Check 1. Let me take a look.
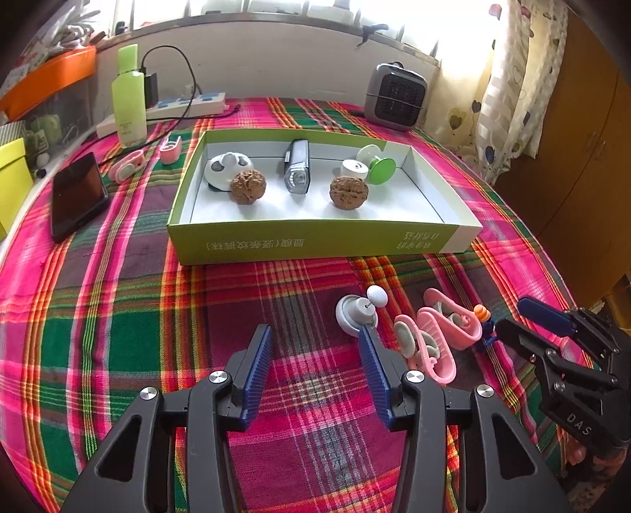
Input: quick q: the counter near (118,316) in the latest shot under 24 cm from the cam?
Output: yes
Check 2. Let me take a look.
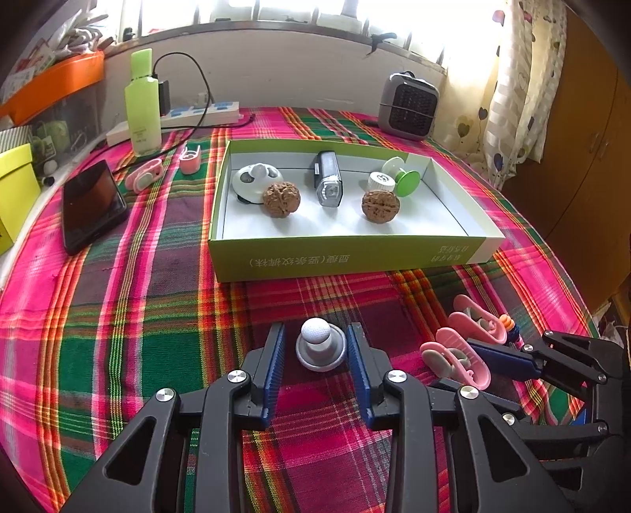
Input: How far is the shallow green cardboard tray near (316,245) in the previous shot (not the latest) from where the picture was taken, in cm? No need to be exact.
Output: 15 cm
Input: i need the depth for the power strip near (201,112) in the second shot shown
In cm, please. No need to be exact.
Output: 31 cm
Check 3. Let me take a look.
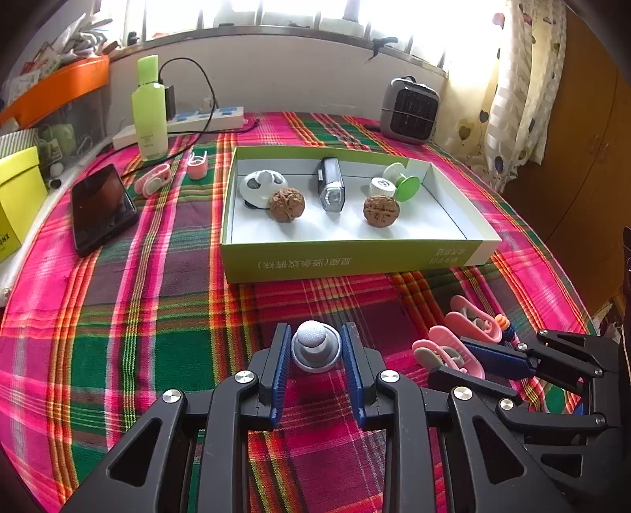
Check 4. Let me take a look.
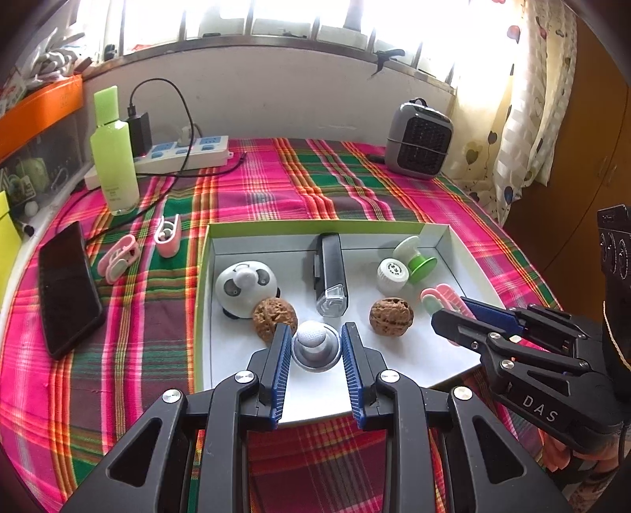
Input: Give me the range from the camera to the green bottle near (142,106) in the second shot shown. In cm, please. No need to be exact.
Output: 20 cm
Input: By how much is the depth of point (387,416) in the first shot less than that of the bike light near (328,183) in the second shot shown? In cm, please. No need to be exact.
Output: 13 cm
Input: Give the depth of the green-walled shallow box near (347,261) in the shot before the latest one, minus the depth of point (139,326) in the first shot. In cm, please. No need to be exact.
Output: 4 cm
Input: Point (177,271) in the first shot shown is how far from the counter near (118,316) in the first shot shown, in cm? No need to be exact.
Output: 5 cm
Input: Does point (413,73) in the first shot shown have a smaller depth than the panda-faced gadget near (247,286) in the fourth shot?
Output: no
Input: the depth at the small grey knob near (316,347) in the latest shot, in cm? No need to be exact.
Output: 11 cm
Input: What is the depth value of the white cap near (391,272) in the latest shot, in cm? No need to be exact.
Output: 20 cm
